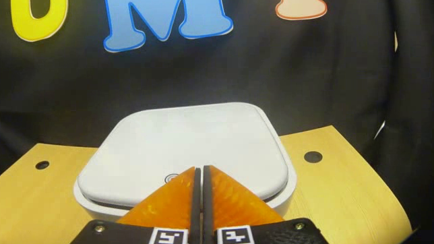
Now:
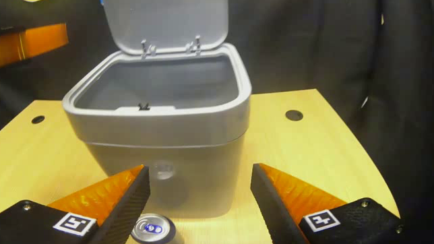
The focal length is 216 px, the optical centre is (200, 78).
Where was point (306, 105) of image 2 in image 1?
[325, 145]
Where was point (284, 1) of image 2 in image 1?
[299, 37]
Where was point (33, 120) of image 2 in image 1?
[37, 166]
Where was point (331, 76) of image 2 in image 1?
[347, 109]
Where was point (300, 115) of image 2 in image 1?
[319, 156]
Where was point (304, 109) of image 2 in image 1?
[323, 149]
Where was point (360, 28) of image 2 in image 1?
[375, 58]
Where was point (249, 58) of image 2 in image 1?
[267, 101]
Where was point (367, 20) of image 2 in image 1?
[382, 49]
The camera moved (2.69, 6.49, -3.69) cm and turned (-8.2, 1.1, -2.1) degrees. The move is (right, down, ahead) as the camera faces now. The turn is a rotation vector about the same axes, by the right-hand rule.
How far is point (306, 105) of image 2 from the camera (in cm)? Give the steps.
In image 1: (325, 145)
Lens distortion: too large to triangulate
Depth ≈ 63.0 cm
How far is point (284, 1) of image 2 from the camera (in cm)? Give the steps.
In image 1: (299, 37)
Lens distortion: too large to triangulate
Depth ≈ 57.3 cm
